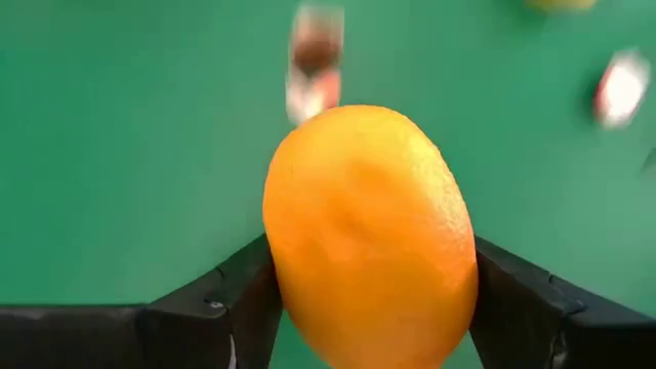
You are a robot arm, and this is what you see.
**What distance separates the orange oval fruit near (369, 236) from the camera? In metres, please.**
0.075

**Which direction along the image's vertical axis must the gripper shift to point at the orange oval fruit near (369, 236)?**
up

